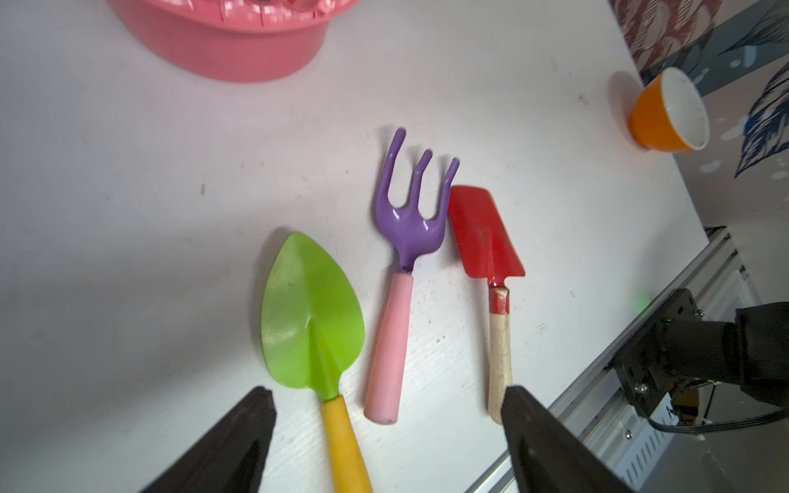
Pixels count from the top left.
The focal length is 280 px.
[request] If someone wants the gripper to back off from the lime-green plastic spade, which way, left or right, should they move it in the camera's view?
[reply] Right
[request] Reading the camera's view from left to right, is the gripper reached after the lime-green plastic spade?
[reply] Yes
